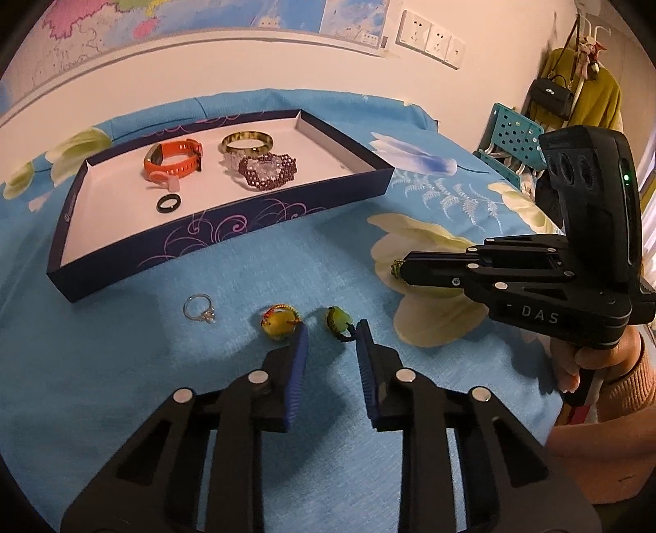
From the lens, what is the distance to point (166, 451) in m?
0.040

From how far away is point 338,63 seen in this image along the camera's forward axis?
0.352m

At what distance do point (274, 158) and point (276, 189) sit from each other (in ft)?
0.114

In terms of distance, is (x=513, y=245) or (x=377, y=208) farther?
(x=377, y=208)

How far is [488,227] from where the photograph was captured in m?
0.245

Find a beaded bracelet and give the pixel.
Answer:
(267, 171)

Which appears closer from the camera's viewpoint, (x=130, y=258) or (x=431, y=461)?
(x=431, y=461)

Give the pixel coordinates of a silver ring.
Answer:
(200, 308)

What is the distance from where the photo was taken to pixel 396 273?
175mm

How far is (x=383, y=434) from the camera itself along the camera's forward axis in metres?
0.104

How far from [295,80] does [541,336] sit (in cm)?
48.8

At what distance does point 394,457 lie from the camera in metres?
0.096

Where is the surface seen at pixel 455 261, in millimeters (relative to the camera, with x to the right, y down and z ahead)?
(78, -2, 144)

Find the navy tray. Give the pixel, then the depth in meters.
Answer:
[229, 233], 0.165 meters

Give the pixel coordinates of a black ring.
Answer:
[168,203]

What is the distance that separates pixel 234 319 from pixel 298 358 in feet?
0.193

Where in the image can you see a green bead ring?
[338, 321]

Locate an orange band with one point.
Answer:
[174, 160]

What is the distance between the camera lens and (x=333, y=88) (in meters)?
0.390

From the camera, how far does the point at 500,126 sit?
0.686 m

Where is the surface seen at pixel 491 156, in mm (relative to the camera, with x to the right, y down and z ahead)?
(632, -420, 773)

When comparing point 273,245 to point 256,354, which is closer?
point 256,354

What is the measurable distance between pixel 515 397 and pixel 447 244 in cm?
14.4
